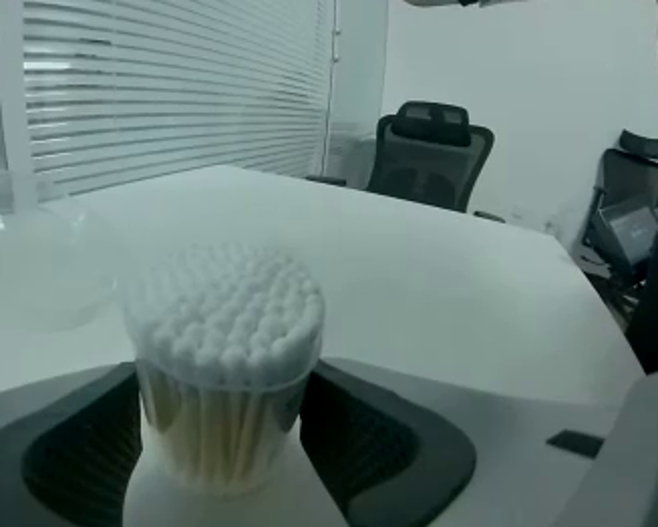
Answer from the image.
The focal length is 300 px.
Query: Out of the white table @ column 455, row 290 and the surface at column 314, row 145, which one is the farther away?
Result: The surface at column 314, row 145
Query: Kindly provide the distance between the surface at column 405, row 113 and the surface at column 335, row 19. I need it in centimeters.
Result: Around 51.8cm
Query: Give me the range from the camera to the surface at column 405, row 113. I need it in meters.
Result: Around 1.301m
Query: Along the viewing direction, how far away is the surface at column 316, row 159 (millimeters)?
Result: Around 1129mm
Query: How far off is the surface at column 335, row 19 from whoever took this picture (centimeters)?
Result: Around 93.5cm
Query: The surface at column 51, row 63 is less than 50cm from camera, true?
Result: Yes
